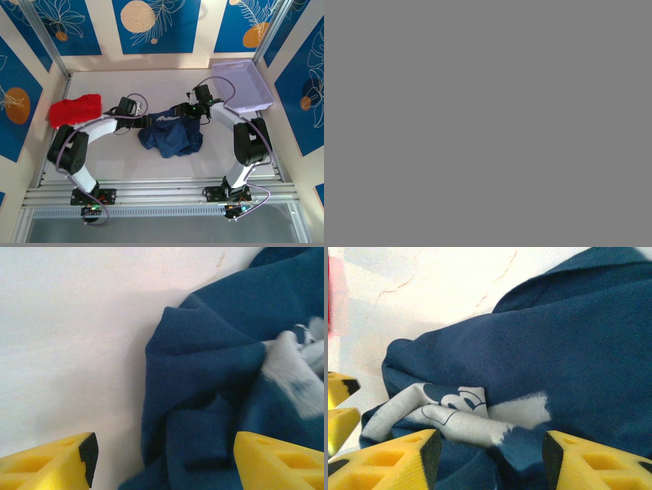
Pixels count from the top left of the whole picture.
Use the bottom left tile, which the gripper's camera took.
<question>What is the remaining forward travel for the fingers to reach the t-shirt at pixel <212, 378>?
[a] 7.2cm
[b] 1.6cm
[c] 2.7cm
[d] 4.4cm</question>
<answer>[d] 4.4cm</answer>
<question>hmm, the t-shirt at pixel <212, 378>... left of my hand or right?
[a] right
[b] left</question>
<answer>[a] right</answer>
